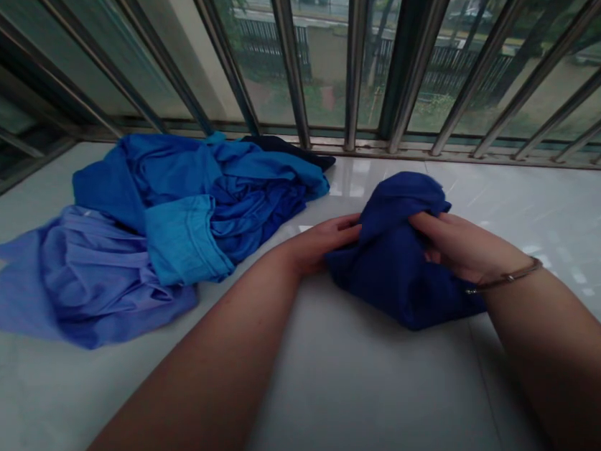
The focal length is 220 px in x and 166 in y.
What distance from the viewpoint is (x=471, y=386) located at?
0.211m

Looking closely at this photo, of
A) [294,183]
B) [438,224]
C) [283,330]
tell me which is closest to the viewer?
[438,224]

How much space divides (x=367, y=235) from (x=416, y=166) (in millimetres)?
380

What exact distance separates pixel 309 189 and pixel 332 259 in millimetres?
193

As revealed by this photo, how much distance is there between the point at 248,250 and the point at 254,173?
0.494 feet

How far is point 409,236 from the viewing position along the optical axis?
0.717 ft

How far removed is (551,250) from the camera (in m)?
0.652

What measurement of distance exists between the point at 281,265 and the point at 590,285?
104.9 centimetres

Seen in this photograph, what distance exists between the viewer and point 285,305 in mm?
274

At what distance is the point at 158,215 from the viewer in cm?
32.2

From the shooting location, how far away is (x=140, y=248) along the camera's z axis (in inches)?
14.24

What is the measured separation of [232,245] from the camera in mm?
336

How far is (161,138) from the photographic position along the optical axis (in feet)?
1.352

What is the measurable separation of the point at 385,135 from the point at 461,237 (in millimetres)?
433

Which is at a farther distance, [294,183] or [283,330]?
[294,183]

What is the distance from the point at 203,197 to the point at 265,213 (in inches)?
3.35

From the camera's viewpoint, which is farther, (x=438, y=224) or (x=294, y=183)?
(x=294, y=183)

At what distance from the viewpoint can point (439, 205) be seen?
236mm

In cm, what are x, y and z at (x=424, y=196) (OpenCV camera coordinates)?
(13.7, -4.4, 22.5)

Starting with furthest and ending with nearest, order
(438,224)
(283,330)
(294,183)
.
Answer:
(294,183) → (283,330) → (438,224)

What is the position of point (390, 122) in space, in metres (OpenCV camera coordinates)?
(0.199, -0.309, 0.474)

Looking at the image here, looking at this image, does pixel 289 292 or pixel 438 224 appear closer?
pixel 438 224

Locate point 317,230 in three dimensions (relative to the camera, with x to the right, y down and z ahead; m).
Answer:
(0.023, 0.009, 0.296)
